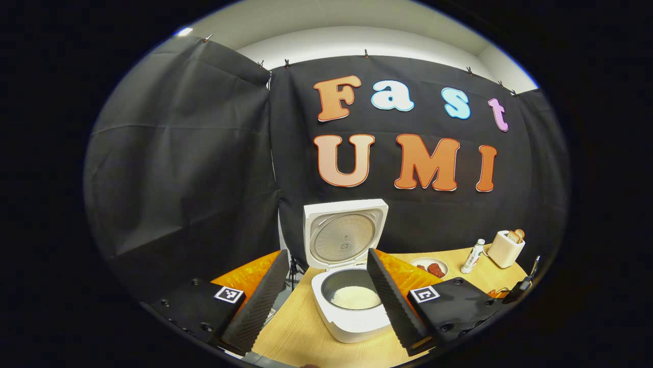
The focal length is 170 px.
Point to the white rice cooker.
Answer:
(352, 317)

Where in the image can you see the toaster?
(504,248)

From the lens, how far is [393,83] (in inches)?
27.57

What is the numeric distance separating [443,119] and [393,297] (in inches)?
37.88

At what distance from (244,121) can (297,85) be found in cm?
43.2

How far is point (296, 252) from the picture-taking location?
1041mm

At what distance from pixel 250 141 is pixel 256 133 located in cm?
7.9

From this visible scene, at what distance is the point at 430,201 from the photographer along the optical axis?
0.75 m

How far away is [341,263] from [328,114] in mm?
808

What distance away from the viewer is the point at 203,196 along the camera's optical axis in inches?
19.48

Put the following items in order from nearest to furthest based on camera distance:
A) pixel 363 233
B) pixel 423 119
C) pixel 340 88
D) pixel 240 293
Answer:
1. pixel 240 293
2. pixel 363 233
3. pixel 423 119
4. pixel 340 88

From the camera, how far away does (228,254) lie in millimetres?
583

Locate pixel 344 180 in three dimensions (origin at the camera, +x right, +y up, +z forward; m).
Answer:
(0.086, 0.033, 0.867)

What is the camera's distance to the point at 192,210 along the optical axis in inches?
17.36

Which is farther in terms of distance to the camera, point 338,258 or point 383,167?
point 383,167

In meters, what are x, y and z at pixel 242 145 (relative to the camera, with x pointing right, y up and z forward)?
(-0.427, 0.226, 0.707)

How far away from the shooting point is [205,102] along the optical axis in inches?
17.80

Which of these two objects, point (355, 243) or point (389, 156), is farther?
point (389, 156)

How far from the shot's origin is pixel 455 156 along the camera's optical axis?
67.2cm
